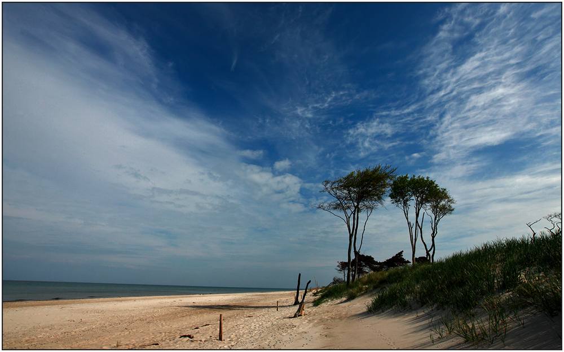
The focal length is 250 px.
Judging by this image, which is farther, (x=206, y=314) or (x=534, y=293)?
(x=206, y=314)

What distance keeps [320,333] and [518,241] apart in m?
7.35

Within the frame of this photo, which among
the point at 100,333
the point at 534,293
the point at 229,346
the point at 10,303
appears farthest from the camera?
the point at 10,303

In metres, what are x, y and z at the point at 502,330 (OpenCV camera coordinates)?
(4.31, 3.03, 4.92)

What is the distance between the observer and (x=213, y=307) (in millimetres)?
23031

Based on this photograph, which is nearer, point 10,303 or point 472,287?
point 472,287

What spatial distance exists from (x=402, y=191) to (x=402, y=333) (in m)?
23.4

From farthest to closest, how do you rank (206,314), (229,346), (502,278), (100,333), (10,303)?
(10,303) > (206,314) > (100,333) > (229,346) > (502,278)

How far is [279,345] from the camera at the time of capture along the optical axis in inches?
315

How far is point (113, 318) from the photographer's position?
1698 centimetres

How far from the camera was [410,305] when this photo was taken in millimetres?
8391

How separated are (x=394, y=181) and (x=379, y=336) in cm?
2286

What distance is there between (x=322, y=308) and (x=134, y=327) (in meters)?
10.5

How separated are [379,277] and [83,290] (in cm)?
7645

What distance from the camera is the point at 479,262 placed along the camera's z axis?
7.95 meters

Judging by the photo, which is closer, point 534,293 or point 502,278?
point 534,293

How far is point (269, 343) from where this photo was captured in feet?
27.6

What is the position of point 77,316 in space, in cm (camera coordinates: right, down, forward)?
(-1465, 1006, 1798)

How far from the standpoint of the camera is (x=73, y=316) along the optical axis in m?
18.2

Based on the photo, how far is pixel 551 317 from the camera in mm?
4637

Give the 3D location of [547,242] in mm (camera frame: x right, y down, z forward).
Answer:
(7408, 1842, 7008)

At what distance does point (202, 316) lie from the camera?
1669 centimetres

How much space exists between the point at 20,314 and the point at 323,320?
2309 centimetres
